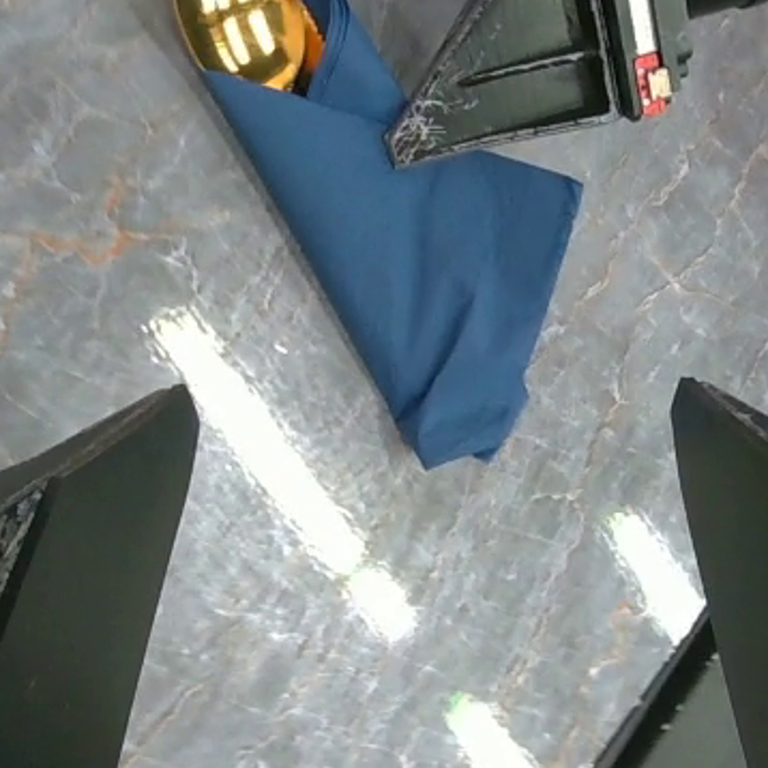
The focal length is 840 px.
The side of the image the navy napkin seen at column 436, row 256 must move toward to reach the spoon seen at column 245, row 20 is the left.
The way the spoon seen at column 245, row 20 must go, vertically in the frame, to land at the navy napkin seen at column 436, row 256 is down.
